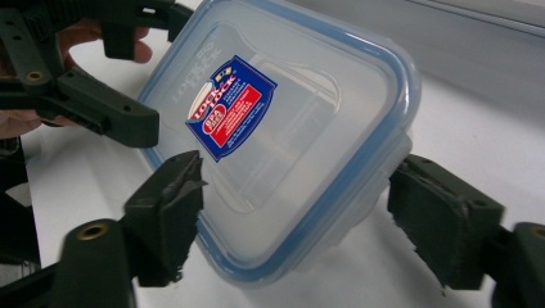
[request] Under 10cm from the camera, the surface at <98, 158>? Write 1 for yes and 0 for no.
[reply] 0
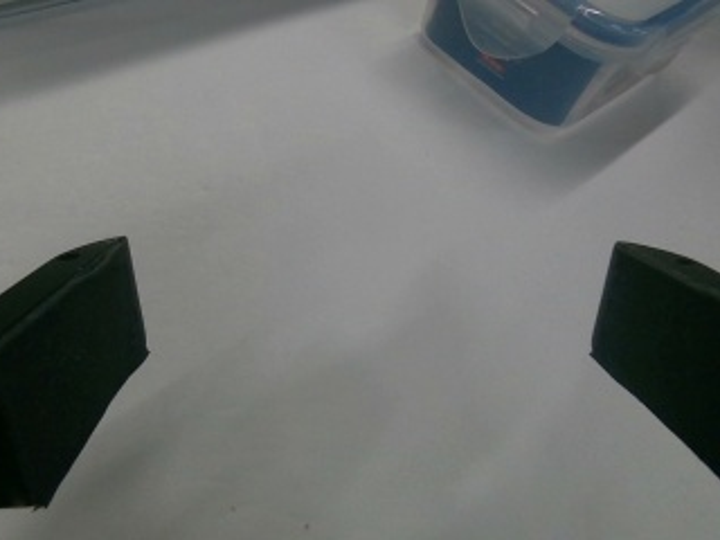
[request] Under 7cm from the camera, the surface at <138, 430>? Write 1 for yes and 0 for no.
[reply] 0
